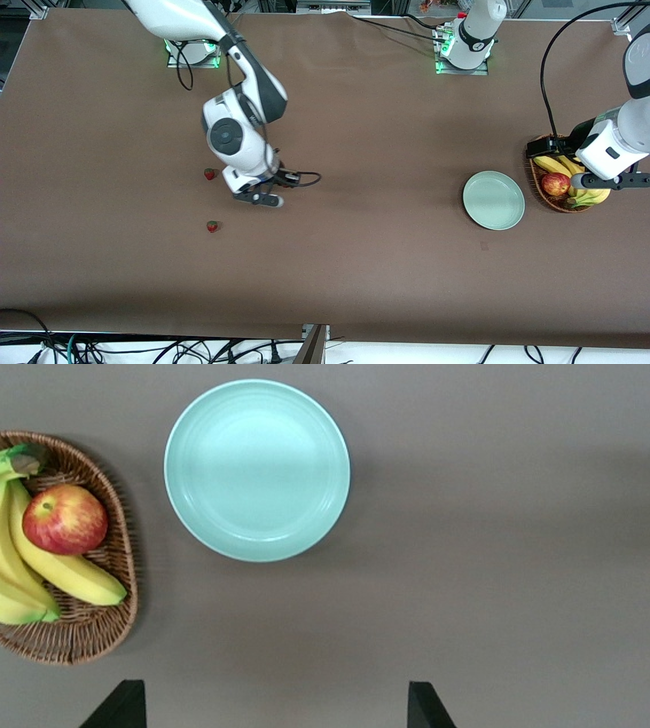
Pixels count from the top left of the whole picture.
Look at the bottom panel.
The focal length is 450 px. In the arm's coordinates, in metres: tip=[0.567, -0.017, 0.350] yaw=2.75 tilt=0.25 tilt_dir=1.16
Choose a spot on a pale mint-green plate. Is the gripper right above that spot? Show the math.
Pale mint-green plate: pixel (257, 469)
Going straight down, the gripper lands at: (296, 477)
Offset right in the picture ~ -0.044 m
Offset up in the picture ~ 0.009 m
Picture right, in the arm's axes = (cos(yaw), sin(yaw)) = (cos(2.75), sin(2.75)) = (-0.924, 0.382)
Picture up, in the arm's axes = (-sin(yaw), cos(yaw)) = (-0.382, -0.924)
Move = offset right * picture right + offset up * picture up = -0.044 * (-0.924, 0.382) + 0.009 * (-0.382, -0.924) = (0.037, -0.025) m
Goal = tip + move = (0.567, -0.017) + (0.037, -0.025) = (0.604, -0.042) m
Length of the move = sqrt(0.037**2 + (-0.025)**2) = 0.045 m
Lined up (within 0.02 m)? 0.045 >= 0.02, so no
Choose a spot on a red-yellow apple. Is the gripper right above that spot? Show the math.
Red-yellow apple: pixel (64, 520)
Going straight down, the gripper lands at: (296, 477)
Offset right in the picture ~ -0.228 m
Offset up in the picture ~ -0.022 m
Picture right, in the arm's axes = (cos(yaw), sin(yaw)) = (cos(2.75), sin(2.75)) = (-0.924, 0.382)
Picture up, in the arm's axes = (-sin(yaw), cos(yaw)) = (-0.382, -0.924)
Move = offset right * picture right + offset up * picture up = -0.228 * (-0.924, 0.382) + (-0.022) * (-0.382, -0.924) = (0.219, -0.067) m
Goal = tip + move = (0.567, -0.017) + (0.219, -0.067) = (0.786, -0.084) m
Length of the move = sqrt(0.219**2 + (-0.067)**2) = 0.229 m
Lined up (within 0.02 m)? 0.229 >= 0.02, so no
